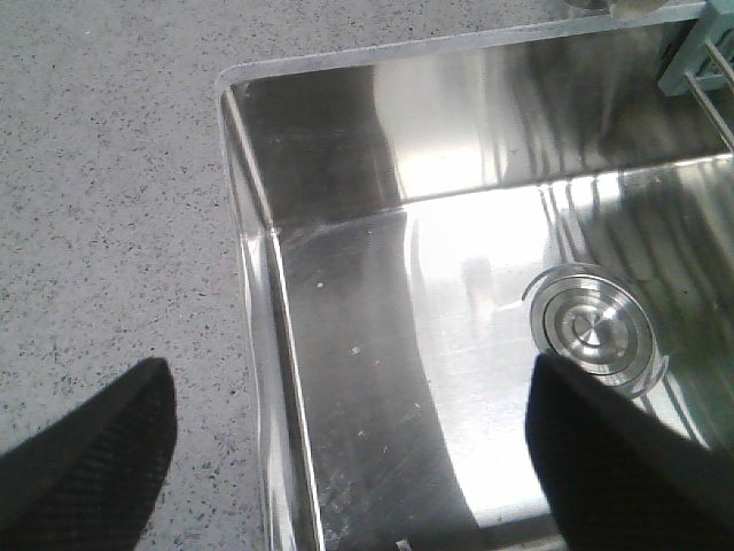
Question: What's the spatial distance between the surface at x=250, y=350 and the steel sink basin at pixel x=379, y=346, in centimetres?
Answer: It comes to 23.4 cm.

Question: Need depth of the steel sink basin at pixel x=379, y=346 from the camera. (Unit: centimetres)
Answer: Roughly 51.3 cm.

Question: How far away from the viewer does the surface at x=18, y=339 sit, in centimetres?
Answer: Around 30.3 cm.

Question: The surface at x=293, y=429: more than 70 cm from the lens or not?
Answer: Nope

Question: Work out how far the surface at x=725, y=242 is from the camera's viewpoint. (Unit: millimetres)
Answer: Maybe 567 mm.

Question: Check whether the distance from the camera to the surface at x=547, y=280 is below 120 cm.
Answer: Yep

